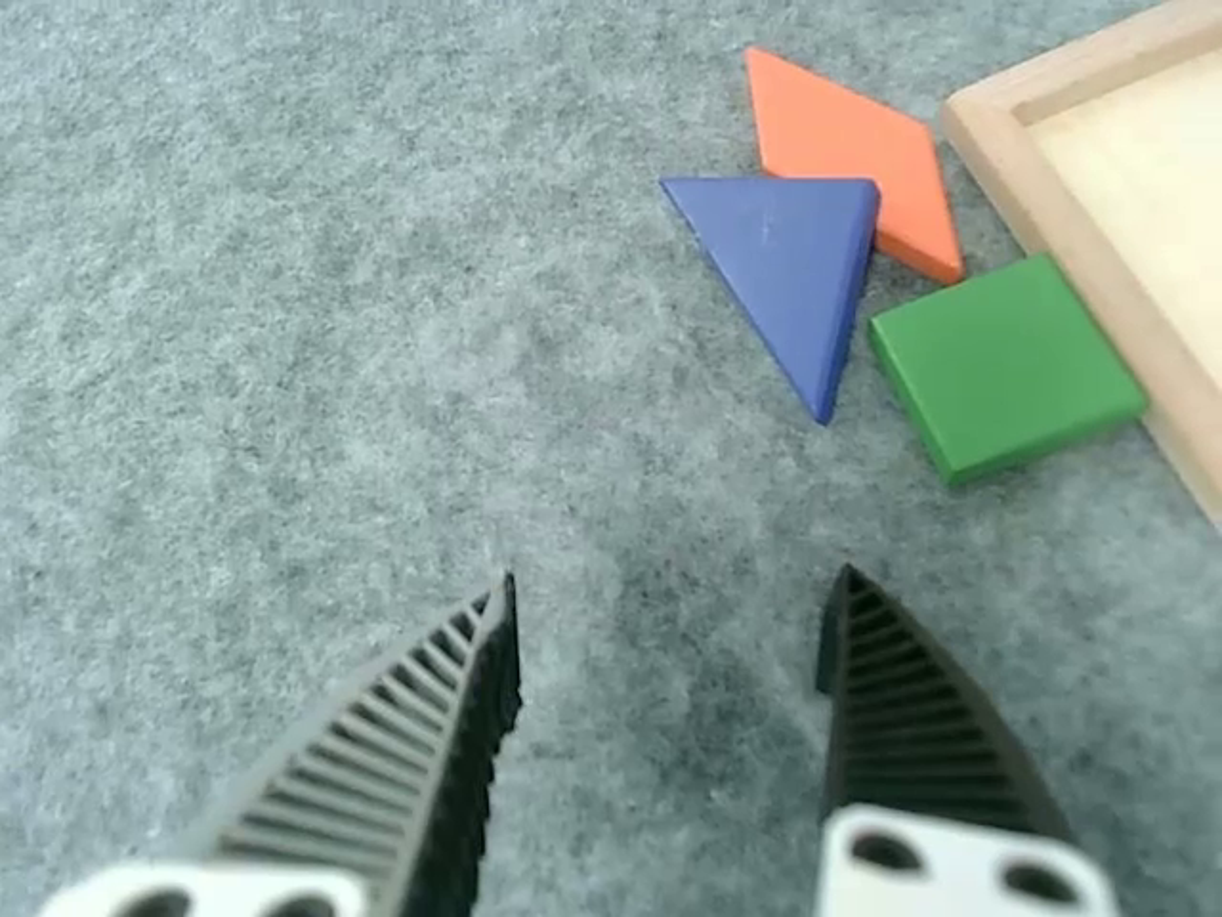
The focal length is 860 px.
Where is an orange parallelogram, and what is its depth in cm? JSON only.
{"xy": [850, 136], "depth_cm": 18.4}
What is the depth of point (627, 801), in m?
0.152
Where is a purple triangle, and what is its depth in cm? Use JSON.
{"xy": [793, 256], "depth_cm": 17.3}
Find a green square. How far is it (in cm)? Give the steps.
Pixel: (1003, 363)
Endpoints: (904, 405), (1101, 331)
Size in pixels = sqrt((1101 - 904)^2 + (405 - 331)^2) = 210 px
Real size ≈ 3.7 cm
Distance = focal length * real size / size in pixels = 860 * 3.7 / 210 = 15.2 cm
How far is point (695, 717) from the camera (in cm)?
15.6
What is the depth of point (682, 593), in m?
0.165
